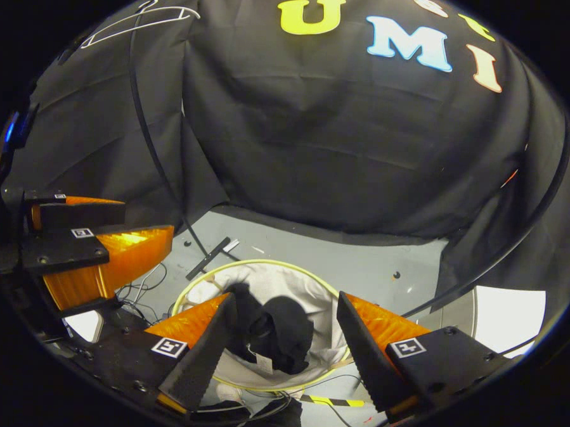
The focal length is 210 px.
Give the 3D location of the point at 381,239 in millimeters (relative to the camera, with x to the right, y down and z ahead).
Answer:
(493, 154, 946)

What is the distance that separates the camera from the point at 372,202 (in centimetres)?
83.0

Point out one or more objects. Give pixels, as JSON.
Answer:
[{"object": "laundry hamper", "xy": [318, 282]}, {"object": "dark clothes", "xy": [278, 334]}]

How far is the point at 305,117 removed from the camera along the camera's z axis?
2.215 feet

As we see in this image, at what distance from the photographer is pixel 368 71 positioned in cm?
48.9

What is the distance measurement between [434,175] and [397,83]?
44.1cm

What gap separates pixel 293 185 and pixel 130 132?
80.7 centimetres

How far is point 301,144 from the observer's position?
0.753m

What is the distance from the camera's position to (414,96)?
0.476m

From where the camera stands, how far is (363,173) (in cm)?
75.4

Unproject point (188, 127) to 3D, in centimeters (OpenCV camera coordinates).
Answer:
(-46.3, -46.4, 80.8)

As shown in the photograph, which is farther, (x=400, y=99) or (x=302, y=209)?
(x=302, y=209)

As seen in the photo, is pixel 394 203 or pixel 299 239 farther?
pixel 299 239

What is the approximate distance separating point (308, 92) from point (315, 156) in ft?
0.960

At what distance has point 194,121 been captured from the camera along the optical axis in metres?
0.809

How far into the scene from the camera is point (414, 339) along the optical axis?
0.064 metres

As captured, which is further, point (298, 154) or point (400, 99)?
point (298, 154)

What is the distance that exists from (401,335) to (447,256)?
110.1 cm
